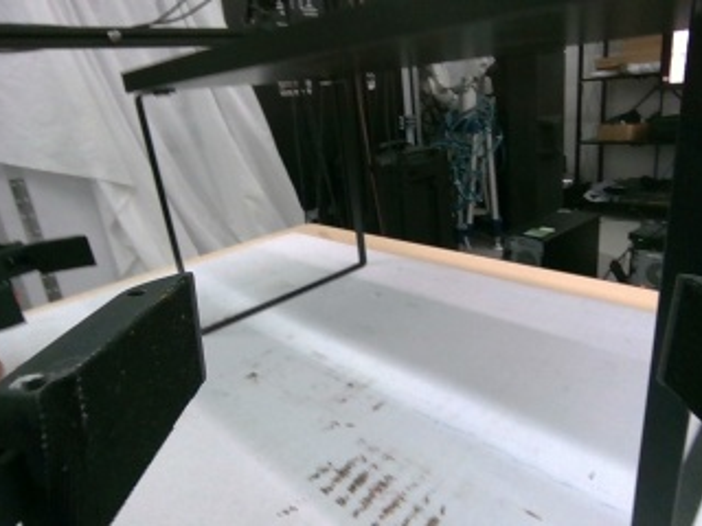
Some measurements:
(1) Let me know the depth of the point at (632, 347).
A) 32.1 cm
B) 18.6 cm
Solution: A
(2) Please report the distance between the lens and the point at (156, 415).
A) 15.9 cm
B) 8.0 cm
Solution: B
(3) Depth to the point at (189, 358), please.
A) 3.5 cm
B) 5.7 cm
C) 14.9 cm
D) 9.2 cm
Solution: D
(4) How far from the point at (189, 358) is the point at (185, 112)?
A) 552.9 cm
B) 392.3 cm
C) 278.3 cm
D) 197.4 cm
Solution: D
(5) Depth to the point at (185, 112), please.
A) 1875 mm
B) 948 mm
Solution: A
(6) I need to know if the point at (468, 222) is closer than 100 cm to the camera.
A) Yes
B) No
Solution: B
